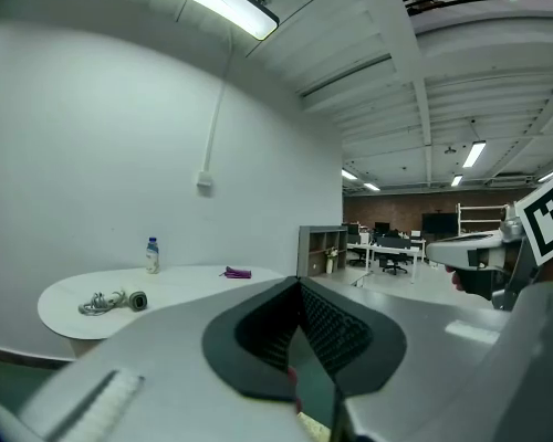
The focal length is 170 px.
The distance between the lens and the spot at pixel x=398, y=272 is 3.52 meters.
The camera sees the spot at pixel x=299, y=86 at a depth of 1.56 meters.
Measured from the camera, the spot at pixel x=411, y=138 is 2.14 meters away.
Looking at the spot at pixel x=268, y=209 and the spot at pixel x=392, y=179, the one further back is the spot at pixel x=392, y=179.
